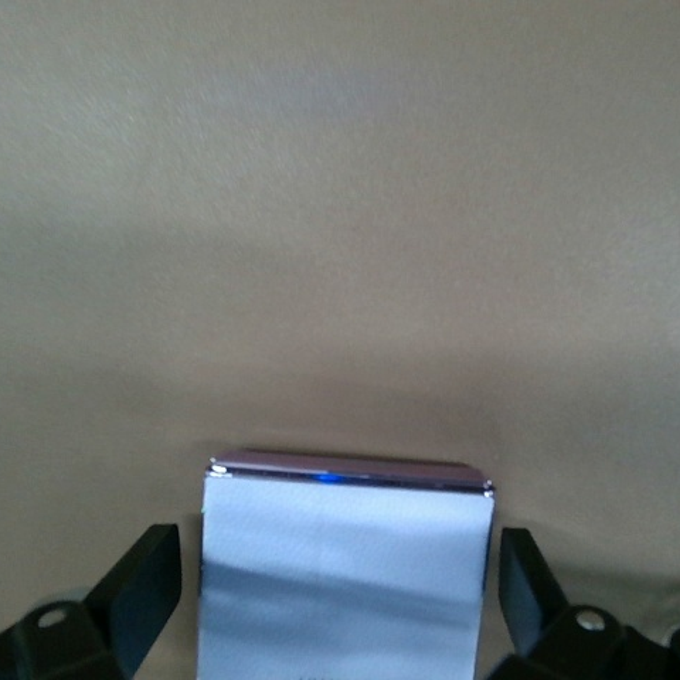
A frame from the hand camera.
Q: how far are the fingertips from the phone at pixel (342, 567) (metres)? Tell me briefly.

roughly 0.023m

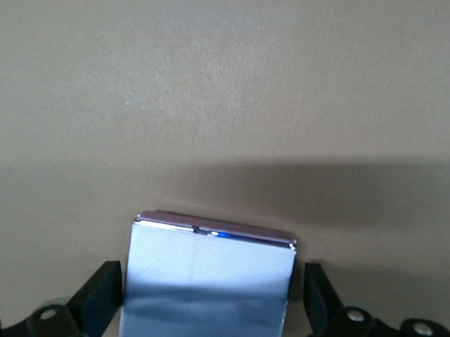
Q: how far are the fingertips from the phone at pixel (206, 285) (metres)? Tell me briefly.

roughly 0.028m

